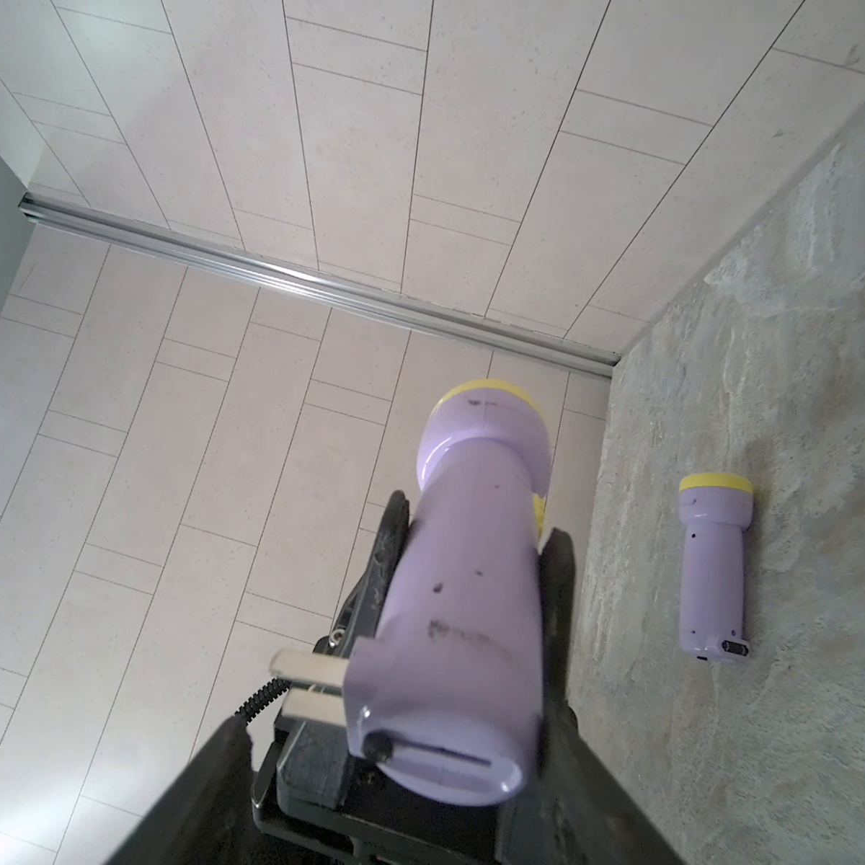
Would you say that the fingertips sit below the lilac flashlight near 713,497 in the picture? yes
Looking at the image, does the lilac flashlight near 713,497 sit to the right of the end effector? yes
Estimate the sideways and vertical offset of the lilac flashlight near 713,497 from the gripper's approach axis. right 9.3 in; down 3.6 in
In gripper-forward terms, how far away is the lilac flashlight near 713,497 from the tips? roughly 9.6 in
